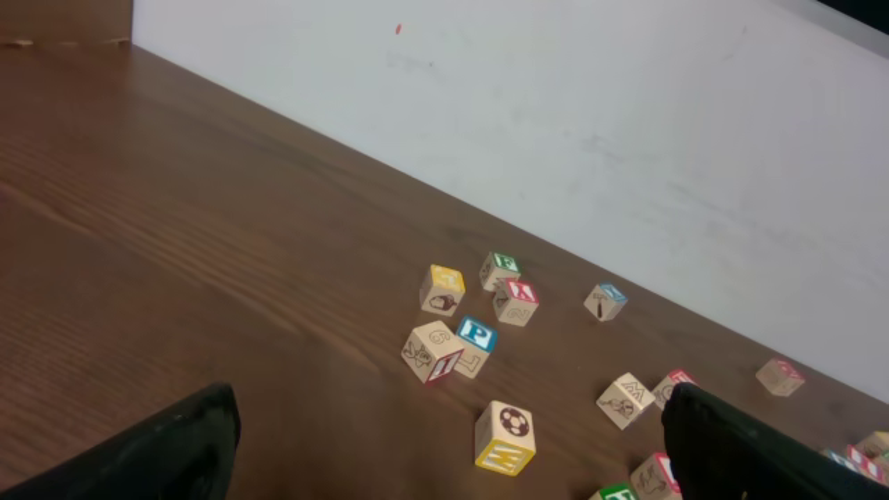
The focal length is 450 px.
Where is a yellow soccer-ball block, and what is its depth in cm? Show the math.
Position in the image: (503, 438)
Edge pixels: (505, 403), (505, 474)
Apparent size = 474 - 403 = 71 px
Real size ≈ 4.4 cm
Depth = focal length · real size / apparent size = 450 · 4.4 / 71 = 27.9 cm
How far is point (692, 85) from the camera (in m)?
0.52
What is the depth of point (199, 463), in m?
0.08
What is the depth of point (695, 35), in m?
0.50
